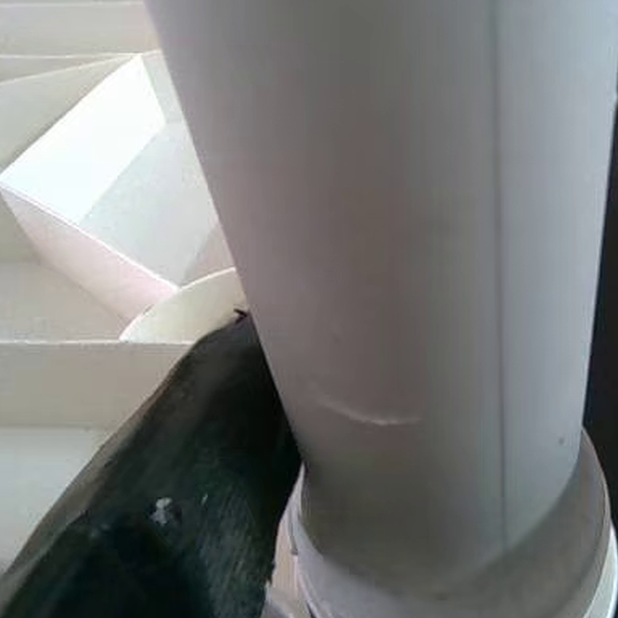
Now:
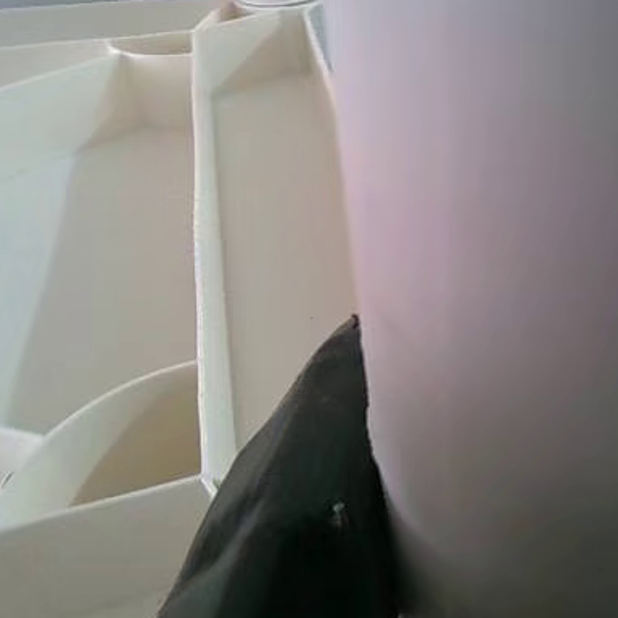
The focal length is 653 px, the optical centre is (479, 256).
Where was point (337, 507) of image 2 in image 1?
on the gripper
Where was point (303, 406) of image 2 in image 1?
on the gripper
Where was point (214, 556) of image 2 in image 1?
on the gripper
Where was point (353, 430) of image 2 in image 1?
on the gripper
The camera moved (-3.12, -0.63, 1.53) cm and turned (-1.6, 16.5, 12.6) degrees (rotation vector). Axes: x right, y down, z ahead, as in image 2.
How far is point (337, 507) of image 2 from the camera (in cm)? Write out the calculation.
In image 1: it moves with the camera, so can't triangulate
Depth by eye ≈ 5.7 cm
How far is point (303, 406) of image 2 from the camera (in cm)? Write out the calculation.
In image 1: it moves with the camera, so can't triangulate
Depth by eye ≈ 6.5 cm
